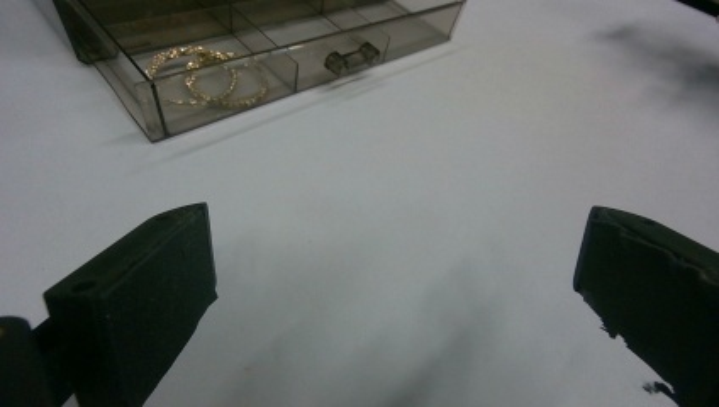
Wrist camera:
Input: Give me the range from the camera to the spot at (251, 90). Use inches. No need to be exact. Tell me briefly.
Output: The spot at (251, 90) sits 7 in from the camera.
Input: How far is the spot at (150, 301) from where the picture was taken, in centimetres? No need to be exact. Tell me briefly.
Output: The distance from the camera to the spot at (150, 301) is 6 cm.
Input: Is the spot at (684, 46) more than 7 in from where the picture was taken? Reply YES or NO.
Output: YES
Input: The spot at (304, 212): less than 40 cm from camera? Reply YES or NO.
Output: YES
